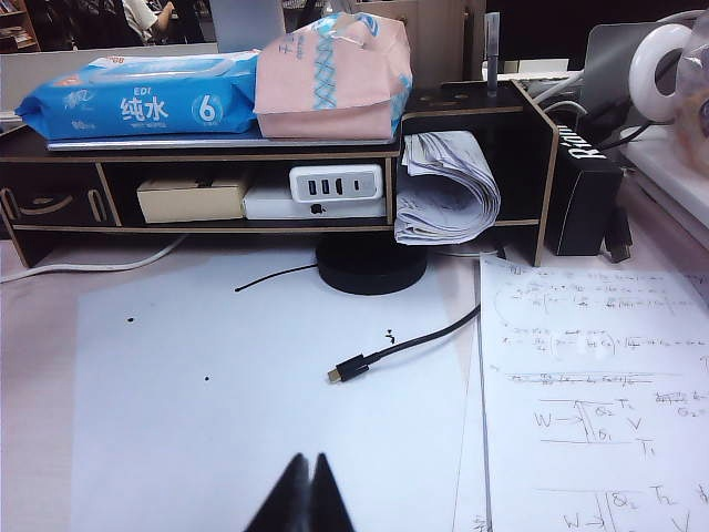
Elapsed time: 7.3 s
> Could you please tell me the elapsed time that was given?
7.3 s
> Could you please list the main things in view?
Shelf unit, blue pack, pink pack, white charger, rolled papers, black cable, handwritten notes, gripper tips.
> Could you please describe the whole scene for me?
A desk holds a dark shelf unit with packs of wipes or tissues on top and boxes, a white charger and rolled papers in its compartments. In front of it, a black cable lies over a large white sheet, with handwritten notes on the right. The dark tips of a gripper show at the bottom edge.
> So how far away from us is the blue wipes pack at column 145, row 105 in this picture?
401 mm.
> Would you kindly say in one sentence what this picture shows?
It shows a cluttered desk with a small shelf unit, a black cable on a white sheet, and pages of handwritten equations and diagrams.
